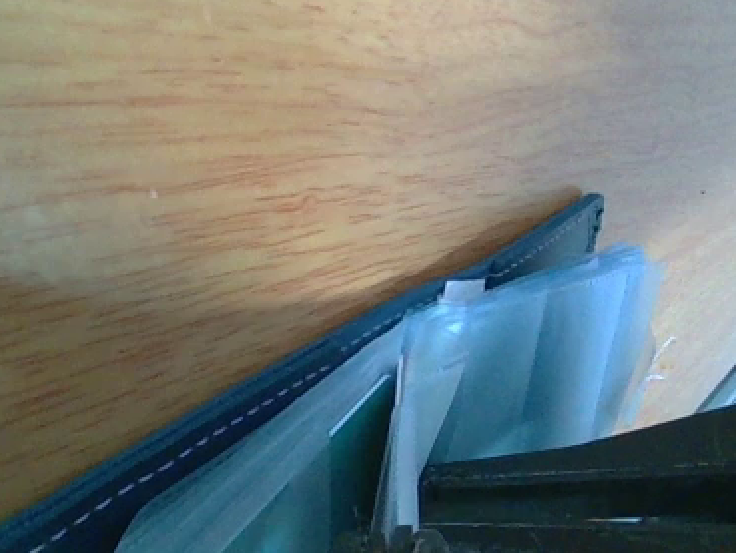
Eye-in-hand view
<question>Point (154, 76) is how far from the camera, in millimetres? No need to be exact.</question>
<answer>approx. 80 mm</answer>
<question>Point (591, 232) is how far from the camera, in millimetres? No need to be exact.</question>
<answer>approx. 195 mm</answer>
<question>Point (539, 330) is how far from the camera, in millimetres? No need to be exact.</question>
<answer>approx. 159 mm</answer>
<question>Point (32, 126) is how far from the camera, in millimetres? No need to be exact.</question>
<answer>approx. 71 mm</answer>
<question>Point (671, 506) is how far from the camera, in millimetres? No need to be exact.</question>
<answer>approx. 141 mm</answer>
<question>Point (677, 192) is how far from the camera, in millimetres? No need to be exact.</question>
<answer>approx. 262 mm</answer>
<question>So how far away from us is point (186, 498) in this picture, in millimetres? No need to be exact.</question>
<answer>approx. 99 mm</answer>
